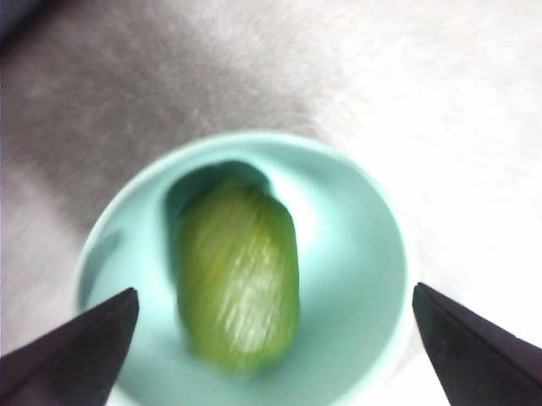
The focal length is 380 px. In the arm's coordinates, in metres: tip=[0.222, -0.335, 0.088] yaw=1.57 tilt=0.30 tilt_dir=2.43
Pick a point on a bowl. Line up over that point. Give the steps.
Bowl: at (364, 278)
Going straight down, the gripper lands at: (268, 275)
Error right in the picture ~ 0.045 m
Error up in the picture ~ -0.009 m
Picture right, in the arm's axes = (cos(yaw), sin(yaw)) = (cos(1.57), sin(1.57)) = (0.001, 1.000)
Picture up, in the arm's axes = (-sin(yaw), cos(yaw)) = (-1.000, 0.001)
Move = error right * picture right + error up * picture up = 0.045 * (0.001, 1.000) + (-0.009) * (-1.000, 0.001) = (0.009, 0.045) m
New position = tip + move = (0.222, -0.335) + (0.009, 0.045) = (0.231, -0.290) m
Length of the move = sqrt(0.009**2 + 0.045**2) = 0.046 m
Lined up before the move (within 0.02 m)? 0.046 >= 0.02, so no
